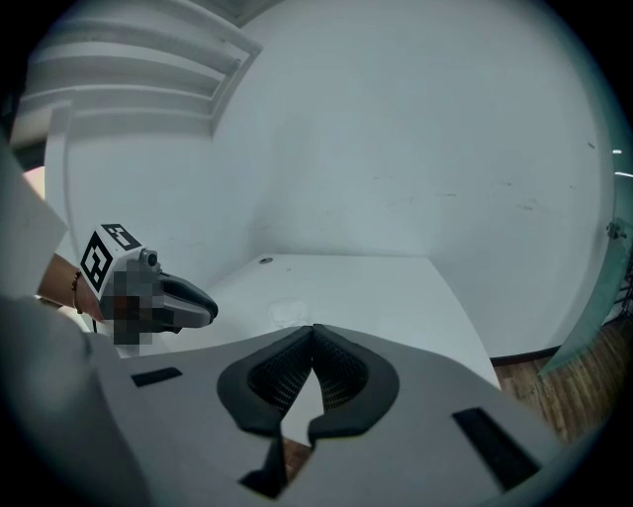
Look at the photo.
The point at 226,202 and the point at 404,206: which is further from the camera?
The point at 226,202
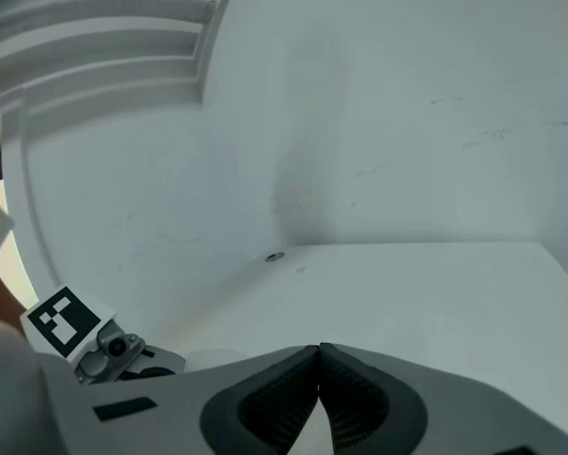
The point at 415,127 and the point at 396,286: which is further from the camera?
The point at 415,127
